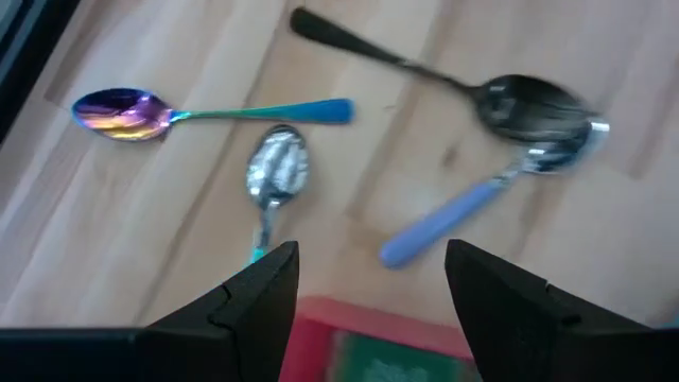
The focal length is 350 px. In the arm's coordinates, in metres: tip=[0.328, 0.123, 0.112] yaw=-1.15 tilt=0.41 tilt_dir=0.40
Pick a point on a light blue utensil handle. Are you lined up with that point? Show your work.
Light blue utensil handle: at (420, 235)
Where the gripper would land: (356, 233)
Offset right in the image ≈ 0.043 m
Offset up in the image ≈ 0.000 m
Image right, in the arm's axes = (cos(yaw), sin(yaw)) = (cos(-1.15), sin(-1.15)) = (0.408, -0.913)
Image up, in the arm's axes = (-sin(yaw), cos(yaw)) = (0.913, 0.408)
Move = offset right × image right + offset up × image up = 0.043 × (0.408, -0.913) + 0.000 × (0.913, 0.408) = (0.018, -0.039) m
Target = tip + move = (0.328, 0.123) + (0.018, -0.039) = (0.346, 0.084) m
Distance to move = √(0.018² + (-0.039)²) = 0.043 m
Lined up (within 0.02 m)? 0.043 ≥ 0.02, so no
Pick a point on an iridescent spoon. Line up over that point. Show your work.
Iridescent spoon: at (123, 113)
Where the gripper would land: (356, 233)
Offset right in the image ≈ -0.150 m
Offset up in the image ≈ 0.078 m
Image right, in the arm's axes = (cos(yaw), sin(yaw)) = (cos(-1.15), sin(-1.15)) = (0.408, -0.913)
Image up, in the arm's axes = (-sin(yaw), cos(yaw)) = (0.913, 0.408)
Move = offset right × image right + offset up × image up = -0.150 × (0.408, -0.913) + 0.078 × (0.913, 0.408) = (0.010, 0.169) m
Target = tip + move = (0.328, 0.123) + (0.010, 0.169) = (0.338, 0.292) m
Distance to move = √(0.010² + 0.169²) = 0.169 m
Lined up before the move (within 0.02 m)? 0.169 ≥ 0.02, so no
